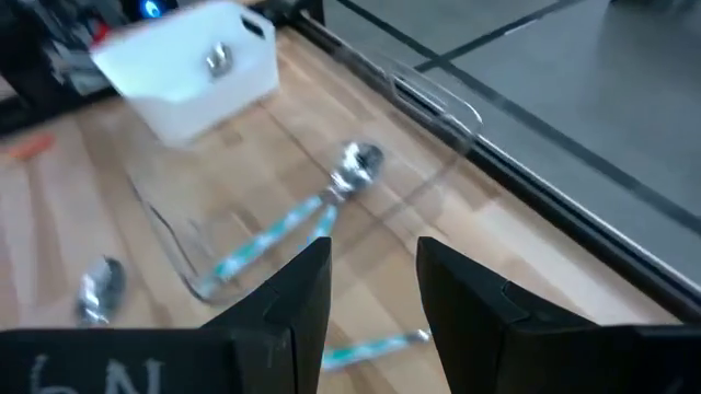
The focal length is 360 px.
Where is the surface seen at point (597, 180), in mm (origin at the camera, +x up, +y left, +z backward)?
(57, -1008, -1429)

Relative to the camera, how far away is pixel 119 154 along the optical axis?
1.435ft

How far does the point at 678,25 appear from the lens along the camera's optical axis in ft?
6.744

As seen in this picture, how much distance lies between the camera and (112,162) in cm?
43.0

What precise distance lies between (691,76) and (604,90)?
0.463 meters

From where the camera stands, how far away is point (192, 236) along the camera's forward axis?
360 mm

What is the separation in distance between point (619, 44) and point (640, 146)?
2.716 ft

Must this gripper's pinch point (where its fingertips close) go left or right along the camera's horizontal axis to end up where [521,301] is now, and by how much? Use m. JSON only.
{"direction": "right", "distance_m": 0.022}

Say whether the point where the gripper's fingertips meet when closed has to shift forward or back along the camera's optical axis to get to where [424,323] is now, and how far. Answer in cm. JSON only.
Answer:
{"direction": "forward", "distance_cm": 18.7}

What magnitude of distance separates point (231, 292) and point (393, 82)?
33.2 centimetres

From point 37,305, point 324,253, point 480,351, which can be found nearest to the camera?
point 480,351

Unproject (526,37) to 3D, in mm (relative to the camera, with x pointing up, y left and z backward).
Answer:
(919, -1046, -2078)

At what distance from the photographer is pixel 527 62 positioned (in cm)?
193.1

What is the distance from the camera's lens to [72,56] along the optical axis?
1.619ft

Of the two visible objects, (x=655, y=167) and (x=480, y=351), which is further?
(x=655, y=167)

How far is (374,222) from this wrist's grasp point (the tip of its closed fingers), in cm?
25.0

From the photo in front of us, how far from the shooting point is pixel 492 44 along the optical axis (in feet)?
6.724

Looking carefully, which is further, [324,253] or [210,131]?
[210,131]

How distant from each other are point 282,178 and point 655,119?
1.950 meters

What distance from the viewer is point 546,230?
0.343m

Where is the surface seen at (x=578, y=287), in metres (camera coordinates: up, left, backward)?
(-0.081, -0.200, -0.307)

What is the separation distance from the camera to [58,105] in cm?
47.9

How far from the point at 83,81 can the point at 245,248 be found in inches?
14.43

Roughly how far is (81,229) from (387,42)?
6.772ft

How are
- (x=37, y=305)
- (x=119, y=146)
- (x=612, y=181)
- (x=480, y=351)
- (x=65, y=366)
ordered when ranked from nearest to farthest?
(x=65, y=366) → (x=480, y=351) → (x=37, y=305) → (x=119, y=146) → (x=612, y=181)

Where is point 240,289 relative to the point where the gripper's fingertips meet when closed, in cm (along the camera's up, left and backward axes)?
(-6.8, 10.8, -21.4)

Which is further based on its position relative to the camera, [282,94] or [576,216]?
[282,94]
